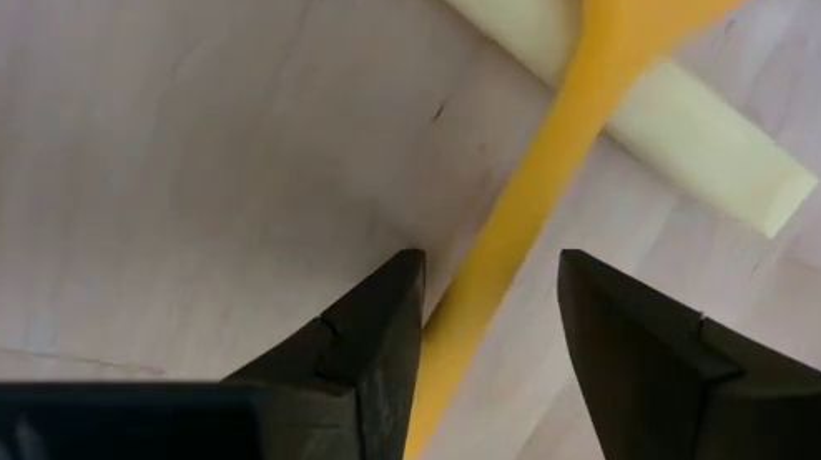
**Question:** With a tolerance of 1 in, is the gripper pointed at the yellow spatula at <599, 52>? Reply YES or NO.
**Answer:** NO.

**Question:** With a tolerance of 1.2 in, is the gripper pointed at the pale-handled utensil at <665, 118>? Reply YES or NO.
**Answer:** NO.

